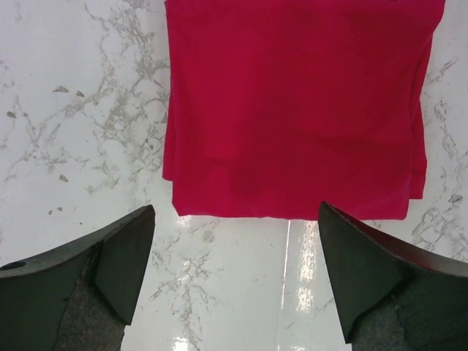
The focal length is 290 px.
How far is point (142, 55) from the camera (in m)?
0.281
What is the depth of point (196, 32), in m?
0.236
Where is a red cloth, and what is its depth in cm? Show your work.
Location: (295, 107)
Endpoints: (169, 110), (420, 110)
Span in pixels = 420 − 169 = 251 px
True span ≈ 22.3 cm
Distance = focal length × true span / span in pixels = 290 × 22.3 / 251 = 25.8 cm
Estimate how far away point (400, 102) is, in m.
0.236
